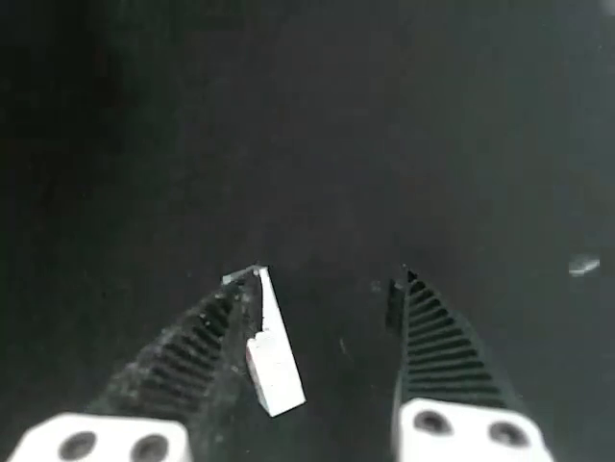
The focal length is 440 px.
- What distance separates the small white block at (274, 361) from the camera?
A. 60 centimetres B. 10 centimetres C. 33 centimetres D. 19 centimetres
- D
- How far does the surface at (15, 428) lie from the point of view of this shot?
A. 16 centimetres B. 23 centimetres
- A
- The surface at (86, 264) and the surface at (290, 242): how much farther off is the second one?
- 3 centimetres
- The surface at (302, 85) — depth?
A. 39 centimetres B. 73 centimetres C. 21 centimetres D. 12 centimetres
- C
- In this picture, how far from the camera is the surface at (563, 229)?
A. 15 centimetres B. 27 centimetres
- B
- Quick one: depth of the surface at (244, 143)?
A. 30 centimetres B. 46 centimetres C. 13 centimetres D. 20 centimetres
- D
